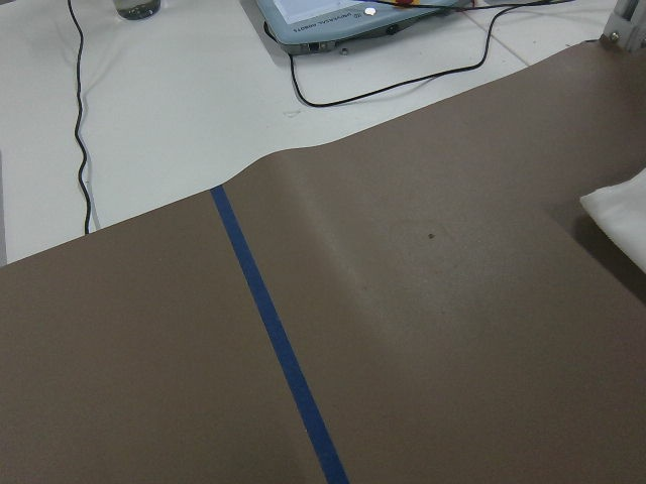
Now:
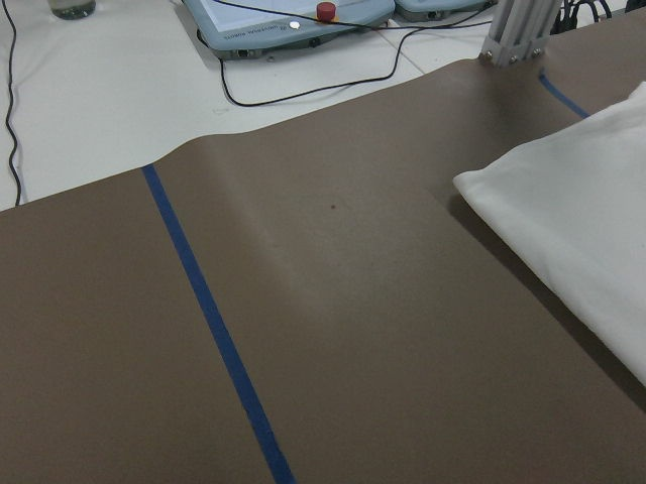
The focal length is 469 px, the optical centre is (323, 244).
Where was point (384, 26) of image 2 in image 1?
[470, 6]
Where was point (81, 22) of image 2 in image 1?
[146, 22]
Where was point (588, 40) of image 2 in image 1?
out of view
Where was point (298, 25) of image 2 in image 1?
[374, 11]
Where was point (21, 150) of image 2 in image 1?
[91, 164]
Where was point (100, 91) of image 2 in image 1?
[167, 96]
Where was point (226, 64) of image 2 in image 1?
[296, 59]
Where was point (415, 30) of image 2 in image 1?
[507, 9]
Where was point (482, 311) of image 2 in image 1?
[630, 375]
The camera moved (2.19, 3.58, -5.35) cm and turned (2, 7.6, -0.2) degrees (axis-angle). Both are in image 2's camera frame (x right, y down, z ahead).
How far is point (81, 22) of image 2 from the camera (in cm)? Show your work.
Match in image 1: (146, 22)
Lens distortion: small
Without the rotation = (146, 22) rotated by (-2, -7.6, 0.2) degrees = (75, 28)
Shift in x = 75 - 81 = -6 px, too small to triangulate
Depth by eye: about 72.9 cm
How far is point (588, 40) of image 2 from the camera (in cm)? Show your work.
Match in image 1: out of view, so can't triangulate
Depth by eye: about 53.8 cm
